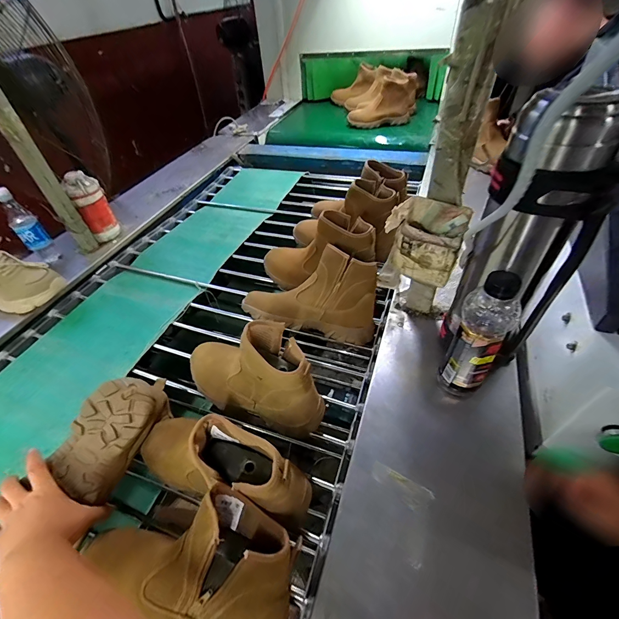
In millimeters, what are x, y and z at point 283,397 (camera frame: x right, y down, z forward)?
(-40, 136, 496)

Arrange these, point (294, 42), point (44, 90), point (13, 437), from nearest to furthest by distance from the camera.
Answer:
1. point (13, 437)
2. point (44, 90)
3. point (294, 42)

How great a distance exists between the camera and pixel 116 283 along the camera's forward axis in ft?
2.83

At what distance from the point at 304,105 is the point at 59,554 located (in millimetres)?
2263

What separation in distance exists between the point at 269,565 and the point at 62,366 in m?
0.61

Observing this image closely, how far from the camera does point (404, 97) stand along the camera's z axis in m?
1.60

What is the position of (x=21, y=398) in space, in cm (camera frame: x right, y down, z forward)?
(-58.3, 17.8, 62.8)

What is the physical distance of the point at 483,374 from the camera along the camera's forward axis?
1.682 feet

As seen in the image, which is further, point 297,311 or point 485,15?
point 297,311

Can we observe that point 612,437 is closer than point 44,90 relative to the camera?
Yes

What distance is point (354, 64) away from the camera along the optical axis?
5.943 ft

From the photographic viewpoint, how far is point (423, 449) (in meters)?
0.49

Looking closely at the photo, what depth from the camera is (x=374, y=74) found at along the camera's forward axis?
169.1cm

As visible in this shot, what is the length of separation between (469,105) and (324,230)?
13.20 inches

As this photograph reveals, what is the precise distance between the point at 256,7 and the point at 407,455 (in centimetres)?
219.5

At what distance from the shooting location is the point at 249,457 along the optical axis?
401 mm

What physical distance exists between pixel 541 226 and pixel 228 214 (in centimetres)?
94.4

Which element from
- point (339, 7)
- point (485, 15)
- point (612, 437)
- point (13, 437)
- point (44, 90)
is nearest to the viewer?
point (485, 15)

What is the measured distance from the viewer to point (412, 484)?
1.494ft

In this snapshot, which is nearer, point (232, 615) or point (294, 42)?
point (232, 615)

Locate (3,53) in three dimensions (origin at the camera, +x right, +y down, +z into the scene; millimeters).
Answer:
(-944, -788, 969)

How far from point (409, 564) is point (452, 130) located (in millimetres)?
559

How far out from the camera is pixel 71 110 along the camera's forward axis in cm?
113.7
